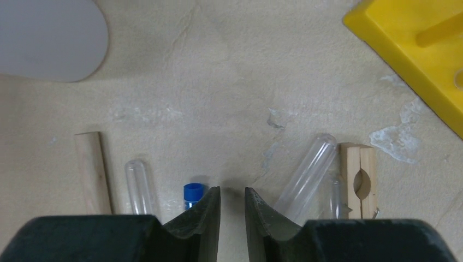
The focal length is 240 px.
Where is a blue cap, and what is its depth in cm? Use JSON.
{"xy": [193, 189], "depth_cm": 15.0}
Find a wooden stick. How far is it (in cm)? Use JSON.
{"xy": [92, 174], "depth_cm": 15.2}
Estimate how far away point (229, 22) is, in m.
0.15
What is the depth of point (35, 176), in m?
0.17
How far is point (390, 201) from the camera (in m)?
0.15
